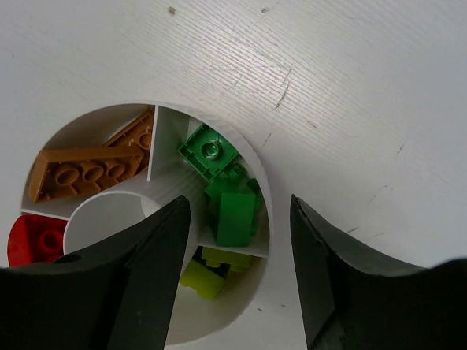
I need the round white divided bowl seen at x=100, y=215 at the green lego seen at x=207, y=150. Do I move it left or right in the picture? Right.
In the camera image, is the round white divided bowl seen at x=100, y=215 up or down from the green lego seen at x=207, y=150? Down.
